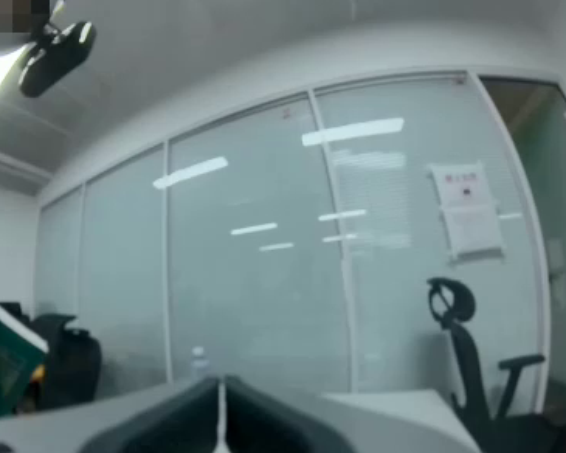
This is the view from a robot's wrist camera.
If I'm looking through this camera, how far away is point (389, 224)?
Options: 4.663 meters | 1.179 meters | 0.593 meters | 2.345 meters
1.179 meters
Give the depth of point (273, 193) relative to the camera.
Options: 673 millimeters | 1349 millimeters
1349 millimeters
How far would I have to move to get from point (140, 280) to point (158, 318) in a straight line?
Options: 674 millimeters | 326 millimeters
326 millimeters
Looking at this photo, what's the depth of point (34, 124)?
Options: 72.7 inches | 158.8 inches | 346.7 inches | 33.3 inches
72.7 inches
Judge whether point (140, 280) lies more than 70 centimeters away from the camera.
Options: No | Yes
Yes
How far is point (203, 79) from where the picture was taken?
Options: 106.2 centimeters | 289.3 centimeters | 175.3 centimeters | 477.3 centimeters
175.3 centimeters
